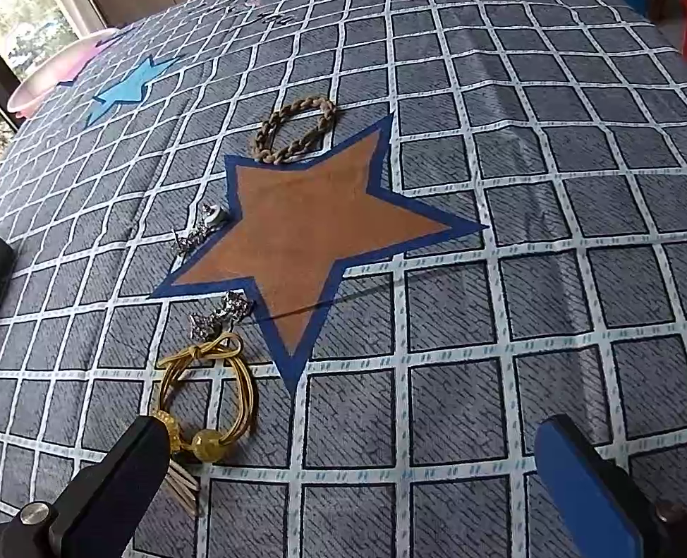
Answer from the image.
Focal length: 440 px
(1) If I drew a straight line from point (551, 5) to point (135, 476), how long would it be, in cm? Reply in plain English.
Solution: Going straight from point (551, 5) to point (135, 476) covers 40.4 cm.
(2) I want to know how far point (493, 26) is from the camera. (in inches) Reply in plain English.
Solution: The range from the camera to point (493, 26) is 10.8 in.
